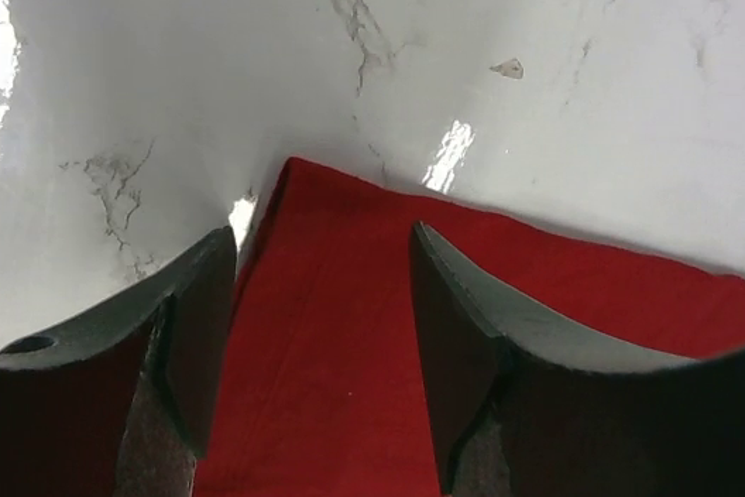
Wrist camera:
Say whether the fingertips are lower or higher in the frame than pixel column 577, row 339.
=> higher
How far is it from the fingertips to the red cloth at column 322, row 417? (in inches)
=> 3.1
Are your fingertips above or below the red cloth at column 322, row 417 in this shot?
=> above
